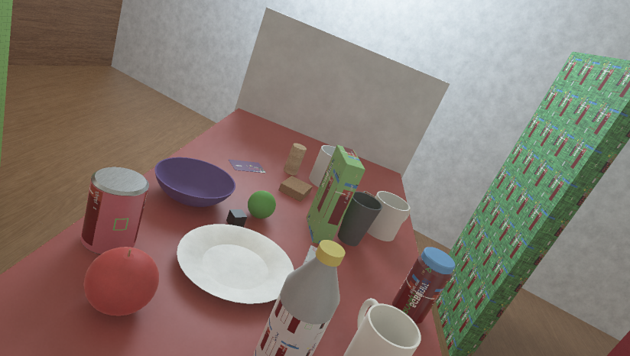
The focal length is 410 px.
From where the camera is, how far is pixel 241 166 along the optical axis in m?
1.01

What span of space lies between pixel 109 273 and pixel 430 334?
51.7 centimetres

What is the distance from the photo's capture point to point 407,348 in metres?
0.51

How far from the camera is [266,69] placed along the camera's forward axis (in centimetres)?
135.8

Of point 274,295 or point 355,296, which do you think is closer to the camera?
point 274,295

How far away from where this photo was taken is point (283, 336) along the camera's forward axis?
1.497 feet

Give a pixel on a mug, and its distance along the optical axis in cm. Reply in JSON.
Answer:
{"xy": [388, 328], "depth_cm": 58.6}

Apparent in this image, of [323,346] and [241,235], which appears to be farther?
[241,235]

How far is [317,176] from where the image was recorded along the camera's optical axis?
106.5 centimetres

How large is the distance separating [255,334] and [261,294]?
2.71 inches

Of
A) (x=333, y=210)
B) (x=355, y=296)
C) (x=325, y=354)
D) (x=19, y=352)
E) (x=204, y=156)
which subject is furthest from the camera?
(x=204, y=156)

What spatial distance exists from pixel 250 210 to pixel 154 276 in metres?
0.32

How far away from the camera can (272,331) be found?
18.38 inches

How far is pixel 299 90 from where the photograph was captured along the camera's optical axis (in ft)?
4.50

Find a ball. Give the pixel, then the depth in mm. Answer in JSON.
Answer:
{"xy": [261, 204], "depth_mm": 792}

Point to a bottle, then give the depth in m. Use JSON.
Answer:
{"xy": [303, 308], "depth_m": 0.437}

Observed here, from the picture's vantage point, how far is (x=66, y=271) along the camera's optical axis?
1.754 feet

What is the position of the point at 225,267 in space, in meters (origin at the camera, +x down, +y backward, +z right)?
(0.143, -0.650, -0.142)

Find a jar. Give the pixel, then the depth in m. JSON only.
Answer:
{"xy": [424, 283], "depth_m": 0.667}

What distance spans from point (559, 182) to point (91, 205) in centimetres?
184.6

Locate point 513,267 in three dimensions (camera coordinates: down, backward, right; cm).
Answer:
(41.1, -187.0, 91.7)
